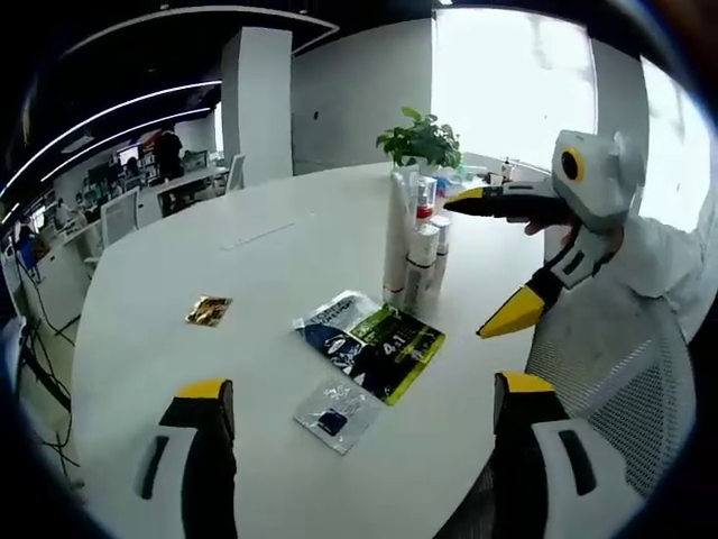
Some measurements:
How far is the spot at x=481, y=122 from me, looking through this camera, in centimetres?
about 185.0 cm
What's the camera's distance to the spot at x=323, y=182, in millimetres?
about 1026 mm
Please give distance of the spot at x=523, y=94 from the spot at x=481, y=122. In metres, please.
about 0.592 m
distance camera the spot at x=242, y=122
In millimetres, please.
about 2138 mm
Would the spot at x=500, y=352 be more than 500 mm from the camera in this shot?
nope
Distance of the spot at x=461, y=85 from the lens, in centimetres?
about 176.1 cm
